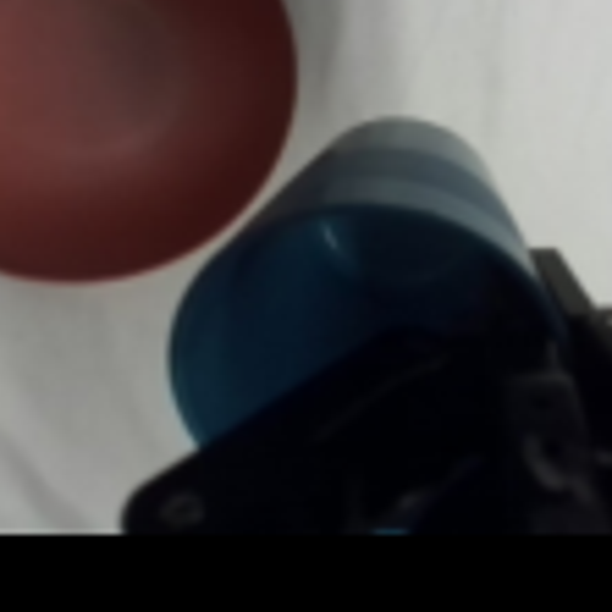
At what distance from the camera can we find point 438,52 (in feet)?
1.202

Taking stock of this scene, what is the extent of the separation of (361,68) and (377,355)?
284mm

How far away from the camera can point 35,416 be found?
1.253 feet

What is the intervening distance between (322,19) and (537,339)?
0.286m

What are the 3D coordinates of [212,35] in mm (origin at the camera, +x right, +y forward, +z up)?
(-47, 324, 133)

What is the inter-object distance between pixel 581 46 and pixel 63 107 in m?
0.302

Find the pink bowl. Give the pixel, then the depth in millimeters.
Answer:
(57, 63), 323 millimeters

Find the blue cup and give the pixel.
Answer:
(350,283)

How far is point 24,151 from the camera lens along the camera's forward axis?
33.1 centimetres

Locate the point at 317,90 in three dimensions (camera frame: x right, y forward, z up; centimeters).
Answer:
(0.5, 35.8, 11.8)

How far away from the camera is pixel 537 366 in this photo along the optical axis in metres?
0.101

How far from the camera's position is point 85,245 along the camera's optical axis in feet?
1.058

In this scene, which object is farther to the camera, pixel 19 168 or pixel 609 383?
pixel 19 168

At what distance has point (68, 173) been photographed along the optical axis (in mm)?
340

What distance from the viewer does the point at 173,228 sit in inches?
12.75

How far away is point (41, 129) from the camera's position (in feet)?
1.086

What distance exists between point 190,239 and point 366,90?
134 mm

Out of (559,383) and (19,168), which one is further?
(19,168)

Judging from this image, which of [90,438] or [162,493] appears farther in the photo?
[90,438]
